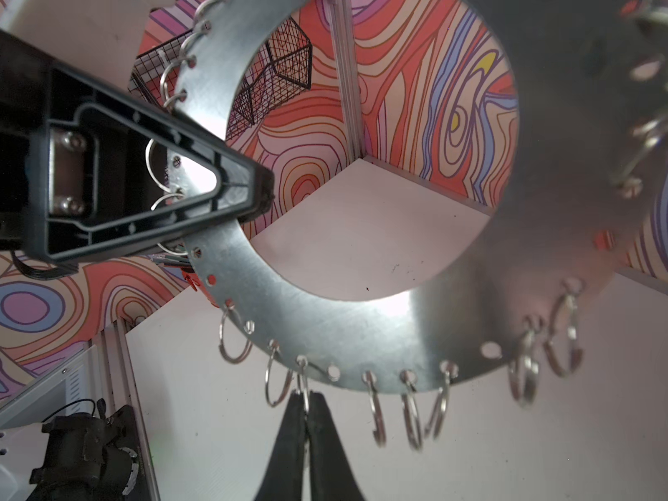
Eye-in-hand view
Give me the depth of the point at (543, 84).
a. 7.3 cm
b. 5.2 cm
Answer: a
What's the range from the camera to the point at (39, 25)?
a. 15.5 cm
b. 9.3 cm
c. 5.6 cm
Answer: b
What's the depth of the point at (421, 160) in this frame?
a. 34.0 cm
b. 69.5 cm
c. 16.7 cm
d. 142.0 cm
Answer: b
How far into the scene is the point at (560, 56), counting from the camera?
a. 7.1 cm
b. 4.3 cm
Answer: a
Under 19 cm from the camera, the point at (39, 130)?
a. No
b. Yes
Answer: b
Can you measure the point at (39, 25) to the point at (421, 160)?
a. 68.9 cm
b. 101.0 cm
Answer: a
